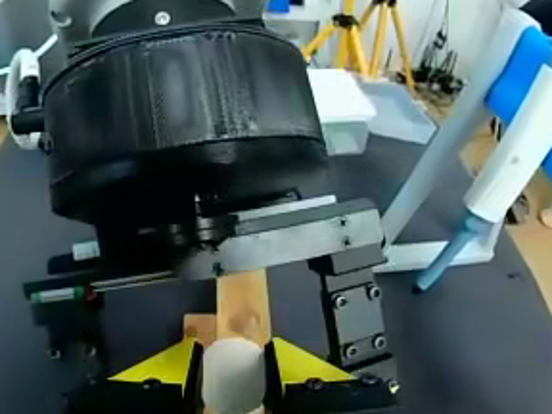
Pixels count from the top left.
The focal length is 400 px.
Query: Which object, the spot at [309, 309] or the spot at [376, 94], has more distance to the camera? Format: JSON
Result: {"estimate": "spot at [376, 94]"}
Query: How far are the spot at [79, 169] and the spot at [368, 284] from each other? (in centimeters) Format: JSON
Result: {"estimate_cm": 11.4}
Query: Find which of the spot at [123, 75] and the spot at [414, 94] lies farther from the camera. Format: JSON
Result: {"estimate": "spot at [414, 94]"}
Query: Which is further off, the spot at [79, 169] or the spot at [368, 284]? Format: JSON
Result: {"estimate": "spot at [368, 284]"}
Query: I need the actual distance from the spot at [414, 94] to the spot at [309, 309], not the on-screen one. (in centimeters) Format: JSON
Result: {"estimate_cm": 215.5}
Query: Is it more than 50 centimeters from the camera to the spot at [466, 263]? Format: JSON
Result: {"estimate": false}
